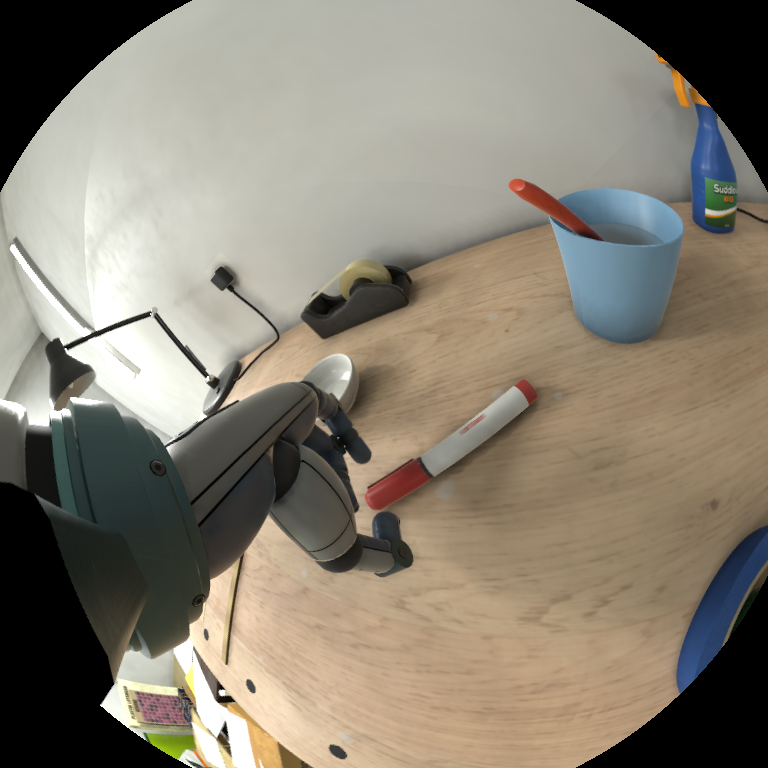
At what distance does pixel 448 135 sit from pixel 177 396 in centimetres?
141.7

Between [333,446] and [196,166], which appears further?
[196,166]

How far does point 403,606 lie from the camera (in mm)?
121

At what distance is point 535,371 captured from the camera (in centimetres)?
16.7

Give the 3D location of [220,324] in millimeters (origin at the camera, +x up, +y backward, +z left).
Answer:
(144, -529, 396)

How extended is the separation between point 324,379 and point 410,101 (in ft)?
1.148

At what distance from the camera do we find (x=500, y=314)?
216 millimetres

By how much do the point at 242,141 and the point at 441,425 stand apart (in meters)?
0.433

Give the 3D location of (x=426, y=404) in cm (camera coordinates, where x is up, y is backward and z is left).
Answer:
(-1.7, -20.8, -3.5)

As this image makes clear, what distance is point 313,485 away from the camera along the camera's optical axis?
0.250 ft

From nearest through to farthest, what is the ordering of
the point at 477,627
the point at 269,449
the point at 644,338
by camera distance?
the point at 269,449
the point at 477,627
the point at 644,338

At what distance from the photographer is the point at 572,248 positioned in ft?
0.365

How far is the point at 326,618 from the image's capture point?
0.136 m

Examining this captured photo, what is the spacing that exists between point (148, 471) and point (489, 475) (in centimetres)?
16.5

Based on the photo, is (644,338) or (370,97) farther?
(370,97)

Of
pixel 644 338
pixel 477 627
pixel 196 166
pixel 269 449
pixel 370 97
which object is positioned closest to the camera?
pixel 269 449

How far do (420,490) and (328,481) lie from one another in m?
0.105

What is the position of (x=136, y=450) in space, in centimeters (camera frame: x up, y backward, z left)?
(-1.3, -3.4, 5.0)

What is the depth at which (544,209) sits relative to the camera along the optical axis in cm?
9.0

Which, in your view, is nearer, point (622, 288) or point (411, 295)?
point (622, 288)

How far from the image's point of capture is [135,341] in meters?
0.656

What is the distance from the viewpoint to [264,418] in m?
0.079

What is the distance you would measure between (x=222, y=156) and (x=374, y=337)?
14.32 inches
